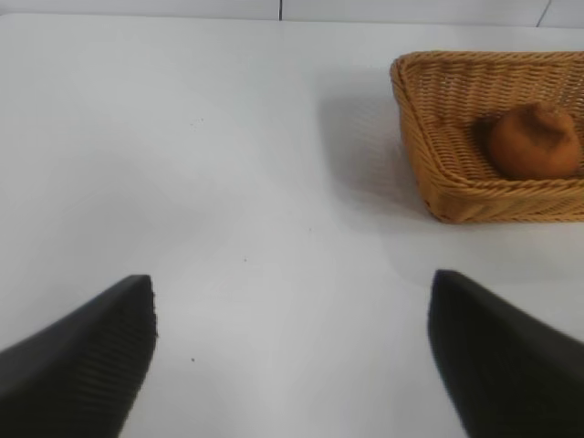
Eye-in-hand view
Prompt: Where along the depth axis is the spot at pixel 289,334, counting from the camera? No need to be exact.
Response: The spot at pixel 289,334 sits about 38 cm away.

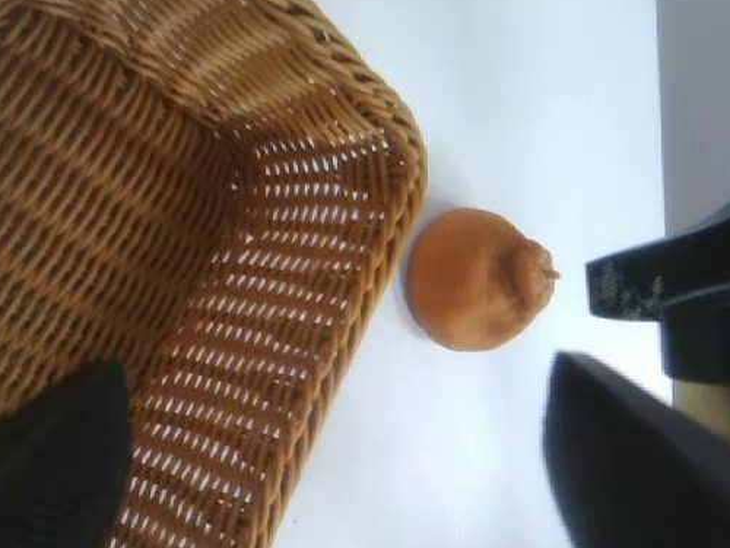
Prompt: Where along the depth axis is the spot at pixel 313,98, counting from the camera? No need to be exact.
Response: The spot at pixel 313,98 sits about 29 cm away.

